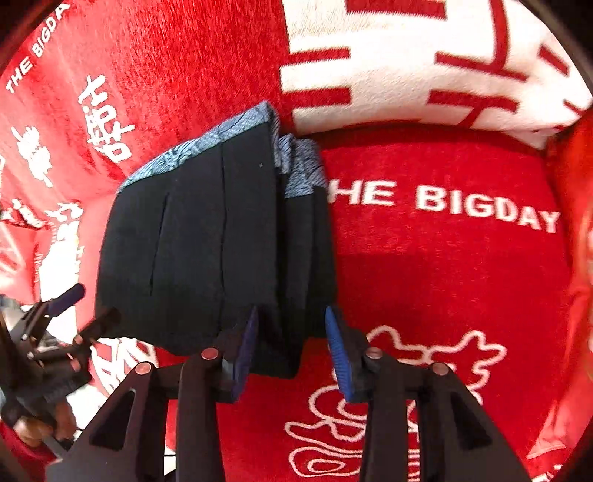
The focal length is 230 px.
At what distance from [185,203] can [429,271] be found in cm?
22.1

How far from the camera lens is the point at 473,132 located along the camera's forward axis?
0.619ft

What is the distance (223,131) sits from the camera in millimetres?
198

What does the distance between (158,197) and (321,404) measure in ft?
0.830

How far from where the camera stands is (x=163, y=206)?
0.192 m

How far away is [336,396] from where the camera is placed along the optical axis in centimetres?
17.2

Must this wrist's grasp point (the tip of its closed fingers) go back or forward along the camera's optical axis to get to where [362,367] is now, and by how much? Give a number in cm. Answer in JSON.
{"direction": "back", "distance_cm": 5.8}

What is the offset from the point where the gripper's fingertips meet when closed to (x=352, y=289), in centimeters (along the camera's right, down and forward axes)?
(4.8, 0.2, 6.9)

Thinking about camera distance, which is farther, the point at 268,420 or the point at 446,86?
the point at 268,420

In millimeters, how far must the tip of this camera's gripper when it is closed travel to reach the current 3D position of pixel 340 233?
106

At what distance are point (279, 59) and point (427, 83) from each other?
0.123m

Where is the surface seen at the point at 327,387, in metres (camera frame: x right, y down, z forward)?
(0.028, 0.127, 0.178)

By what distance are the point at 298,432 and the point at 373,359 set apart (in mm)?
174

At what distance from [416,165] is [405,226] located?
0.070m

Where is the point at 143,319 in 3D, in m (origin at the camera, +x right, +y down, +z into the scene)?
(-0.140, 0.068, 0.170)

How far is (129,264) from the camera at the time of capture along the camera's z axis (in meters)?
0.189

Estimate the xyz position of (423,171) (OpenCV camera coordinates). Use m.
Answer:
(0.132, -0.077, 0.203)

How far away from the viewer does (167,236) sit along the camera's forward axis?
0.584 ft

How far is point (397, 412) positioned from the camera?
4.6cm

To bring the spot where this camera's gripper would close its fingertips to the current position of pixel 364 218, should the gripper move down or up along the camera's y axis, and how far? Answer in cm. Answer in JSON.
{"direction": "up", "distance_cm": 6.2}

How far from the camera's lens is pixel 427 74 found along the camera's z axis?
12.3 cm

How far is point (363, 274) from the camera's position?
198mm

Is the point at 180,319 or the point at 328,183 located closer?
the point at 180,319

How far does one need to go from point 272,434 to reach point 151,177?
31.1cm
